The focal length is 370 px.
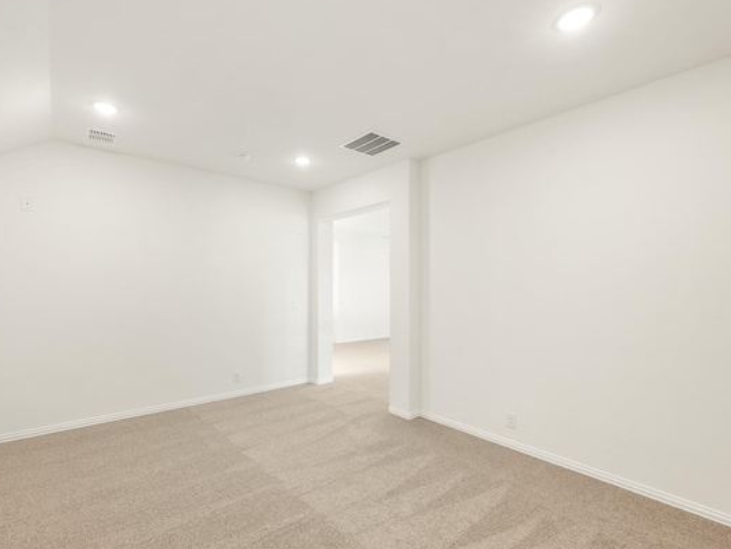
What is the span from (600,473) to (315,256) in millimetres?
3901

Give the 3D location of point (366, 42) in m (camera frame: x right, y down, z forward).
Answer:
(0.00, -1.31, 2.11)

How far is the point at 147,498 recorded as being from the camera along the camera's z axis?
7.50 ft

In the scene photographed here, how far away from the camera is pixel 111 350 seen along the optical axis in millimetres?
3592

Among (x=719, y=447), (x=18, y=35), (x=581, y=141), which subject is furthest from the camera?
(x=581, y=141)

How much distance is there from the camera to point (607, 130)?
2.85 meters

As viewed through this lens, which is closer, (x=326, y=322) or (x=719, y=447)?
(x=719, y=447)

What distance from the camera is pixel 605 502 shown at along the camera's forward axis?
2.50m

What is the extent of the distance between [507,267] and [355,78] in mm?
2034

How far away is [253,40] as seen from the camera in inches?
80.5

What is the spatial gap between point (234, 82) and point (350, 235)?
7049 millimetres

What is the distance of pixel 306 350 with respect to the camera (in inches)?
211

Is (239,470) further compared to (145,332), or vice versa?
(145,332)

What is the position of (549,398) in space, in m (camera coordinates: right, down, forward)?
(1.45, 1.00, 3.10)

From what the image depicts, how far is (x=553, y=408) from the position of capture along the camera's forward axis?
121 inches

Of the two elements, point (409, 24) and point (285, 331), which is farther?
point (285, 331)

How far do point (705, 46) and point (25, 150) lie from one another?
16.8 feet

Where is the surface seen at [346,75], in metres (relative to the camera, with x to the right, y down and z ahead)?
(-0.14, -1.30, 2.43)

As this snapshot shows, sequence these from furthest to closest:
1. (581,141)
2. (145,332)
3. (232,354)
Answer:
1. (232,354)
2. (145,332)
3. (581,141)

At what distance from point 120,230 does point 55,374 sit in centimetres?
151

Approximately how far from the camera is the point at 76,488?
2.35m

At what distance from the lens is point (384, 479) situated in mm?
2657

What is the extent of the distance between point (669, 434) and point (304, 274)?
4.14 meters
